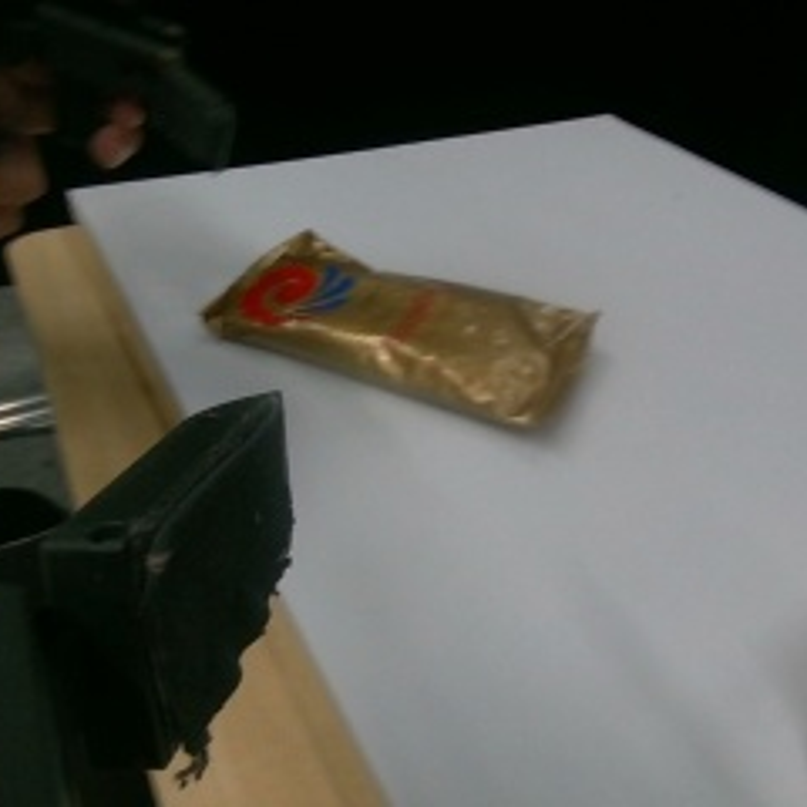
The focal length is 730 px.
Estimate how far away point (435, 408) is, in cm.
36.1
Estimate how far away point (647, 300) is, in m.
0.461
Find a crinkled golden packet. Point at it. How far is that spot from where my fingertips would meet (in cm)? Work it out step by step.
Where the fingertips would meet: pixel (557, 445), depth ~ 11.2 cm
Crinkled golden packet: pixel (472, 348), depth ~ 36.2 cm
Forward = object depth - fingertip depth = 36.2 - 11.2 = 25.0 cm
Right of the fingertips ~ -2.2 cm
Down from the fingertips ~ -3.3 cm
Straight-line distance = sqrt(forward**2 + right**2 + down**2) = sqrt(25.0**2 + (-2.2)**2 + (-3.3)**2) = 25.3 cm
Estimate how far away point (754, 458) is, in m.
0.350
